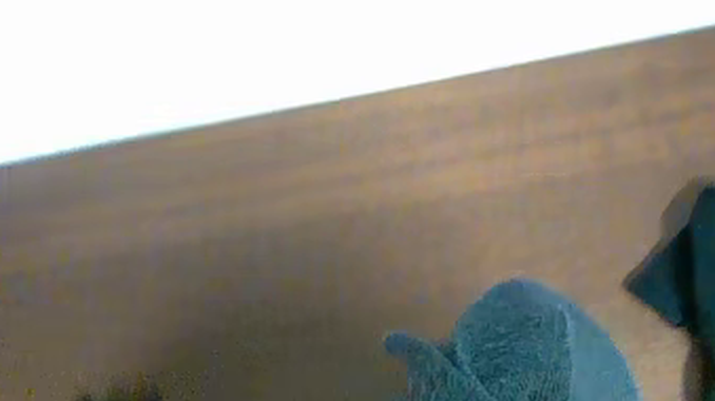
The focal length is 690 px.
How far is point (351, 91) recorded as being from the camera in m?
0.759

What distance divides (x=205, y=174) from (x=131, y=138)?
11.9 centimetres

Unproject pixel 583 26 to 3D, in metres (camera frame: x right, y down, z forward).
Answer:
(0.228, -0.176, 0.666)

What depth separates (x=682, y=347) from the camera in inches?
20.48

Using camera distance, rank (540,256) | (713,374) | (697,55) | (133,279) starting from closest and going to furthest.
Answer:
(713,374)
(540,256)
(697,55)
(133,279)

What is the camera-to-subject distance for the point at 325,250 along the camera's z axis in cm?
67.7

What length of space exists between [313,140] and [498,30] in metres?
0.226

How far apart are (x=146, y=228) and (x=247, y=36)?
230 mm

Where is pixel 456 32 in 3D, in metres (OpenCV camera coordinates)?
(0.101, -0.168, 0.680)

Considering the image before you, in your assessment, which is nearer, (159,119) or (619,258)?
(619,258)

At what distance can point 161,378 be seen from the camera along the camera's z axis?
2.186ft

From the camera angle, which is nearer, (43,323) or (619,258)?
(619,258)

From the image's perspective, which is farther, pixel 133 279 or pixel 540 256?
pixel 133 279

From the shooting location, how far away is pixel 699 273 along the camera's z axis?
50.9 cm

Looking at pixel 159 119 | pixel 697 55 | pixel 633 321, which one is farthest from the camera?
pixel 159 119

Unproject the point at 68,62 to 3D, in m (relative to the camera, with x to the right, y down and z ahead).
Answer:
(-0.278, -0.136, 0.725)

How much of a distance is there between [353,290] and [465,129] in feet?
0.649

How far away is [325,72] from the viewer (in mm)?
732

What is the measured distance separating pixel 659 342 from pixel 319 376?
0.293 m

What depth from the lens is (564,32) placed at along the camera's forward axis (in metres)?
0.676

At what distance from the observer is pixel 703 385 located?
1.606 ft

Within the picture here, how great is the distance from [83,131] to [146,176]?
9.4 cm

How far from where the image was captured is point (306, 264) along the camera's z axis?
675 mm
